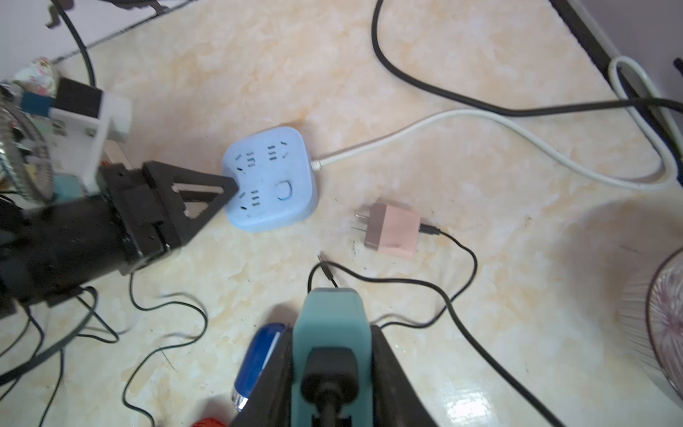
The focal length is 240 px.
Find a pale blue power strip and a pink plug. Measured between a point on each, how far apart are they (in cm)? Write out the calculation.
Pale blue power strip: pixel (272, 185), depth ≈ 25.2 cm
Pink plug: pixel (393, 231), depth ≈ 22.1 cm
Difference across the image ≈ 12.7 cm
Depth difference = 25.2 - 22.1 = 3.1 cm
Distance = sqrt(difference across the image^2 + depth difference^2) = sqrt(12.7^2 + 3.1^2) = 13.1 cm
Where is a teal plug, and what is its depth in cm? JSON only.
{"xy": [329, 311], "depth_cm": 8.4}
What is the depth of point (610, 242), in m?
0.21
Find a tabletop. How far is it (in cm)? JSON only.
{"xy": [295, 56], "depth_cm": 33.0}
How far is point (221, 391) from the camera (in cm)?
24.1
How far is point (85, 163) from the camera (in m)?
0.18
